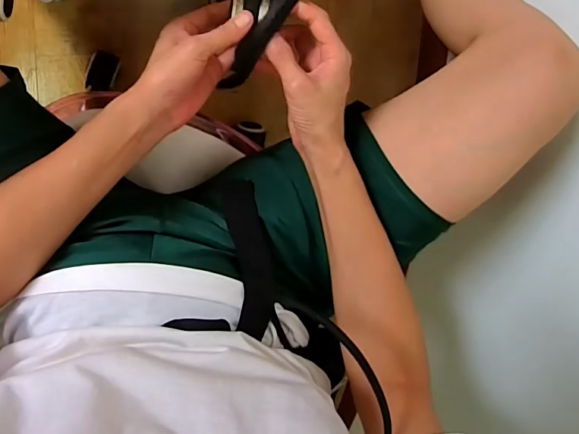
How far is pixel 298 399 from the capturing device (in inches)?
11.41

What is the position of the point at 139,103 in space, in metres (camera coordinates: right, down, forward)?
(-0.121, -0.091, 0.355)

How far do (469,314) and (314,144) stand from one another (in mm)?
490

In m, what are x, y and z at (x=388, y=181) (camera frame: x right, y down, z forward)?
(0.094, -0.030, 0.432)

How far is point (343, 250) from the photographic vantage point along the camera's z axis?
41.1 cm

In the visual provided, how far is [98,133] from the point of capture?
1.131 feet

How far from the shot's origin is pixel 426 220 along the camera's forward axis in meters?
0.438

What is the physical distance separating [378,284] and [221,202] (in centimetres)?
16.7

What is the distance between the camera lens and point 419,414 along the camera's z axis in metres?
0.360

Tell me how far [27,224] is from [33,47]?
0.468 metres

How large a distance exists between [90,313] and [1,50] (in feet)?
1.792

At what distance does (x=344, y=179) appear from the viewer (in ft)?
1.314

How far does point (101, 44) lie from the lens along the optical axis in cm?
64.8

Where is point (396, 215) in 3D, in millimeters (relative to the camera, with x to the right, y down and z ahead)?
(102, 2, 434)

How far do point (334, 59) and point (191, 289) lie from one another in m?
0.224

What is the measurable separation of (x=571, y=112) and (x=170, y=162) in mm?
424

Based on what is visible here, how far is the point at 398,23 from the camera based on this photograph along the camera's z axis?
2.510ft

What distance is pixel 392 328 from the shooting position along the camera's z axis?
0.400m
